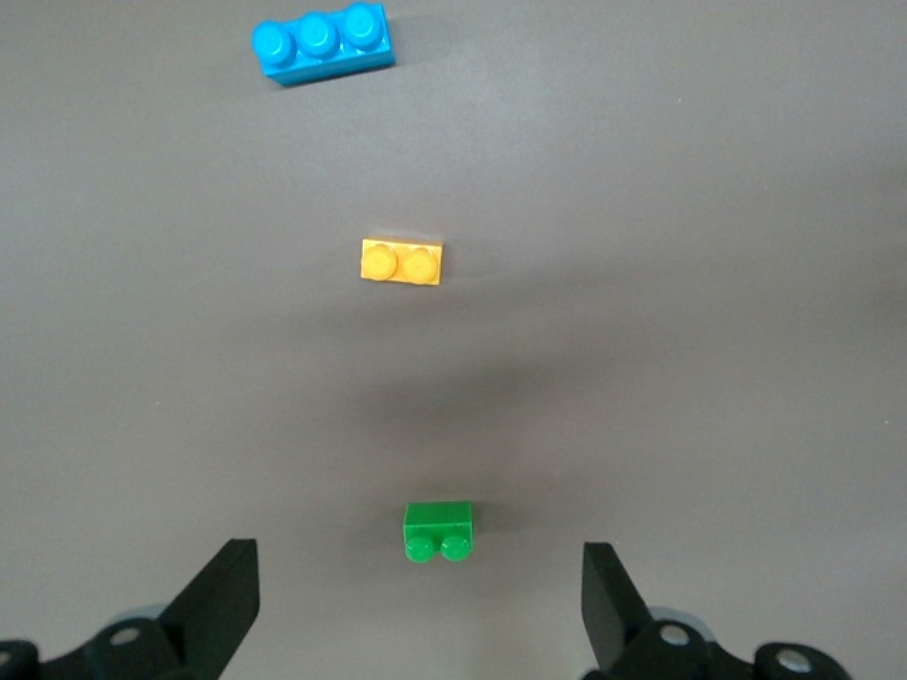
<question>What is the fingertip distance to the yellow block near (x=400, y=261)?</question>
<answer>roughly 30.3 centimeters</answer>
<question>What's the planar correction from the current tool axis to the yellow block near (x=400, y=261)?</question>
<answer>left by 3.6 centimeters / up by 10.5 centimeters</answer>
